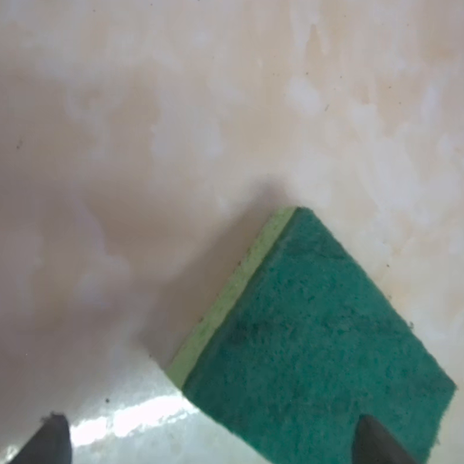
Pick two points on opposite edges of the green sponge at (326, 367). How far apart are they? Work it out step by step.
True span ≈ 6.9 cm
Edges: (261, 454), (382, 294)
Apparent span = √((382 − 261)² + (454 − 294)²) = 201 px
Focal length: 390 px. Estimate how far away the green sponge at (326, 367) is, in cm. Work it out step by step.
Depth = focal length × true span ÷ apparent span = 390 × 6.9 ÷ 201 = 13.4 cm
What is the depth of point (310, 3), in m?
0.156
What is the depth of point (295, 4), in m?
0.152
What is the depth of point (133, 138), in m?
0.126
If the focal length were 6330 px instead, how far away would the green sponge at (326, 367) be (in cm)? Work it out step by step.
Depth = focal length × true span ÷ apparent span = 6330 × 6.9 ÷ 201 = 217.3 cm
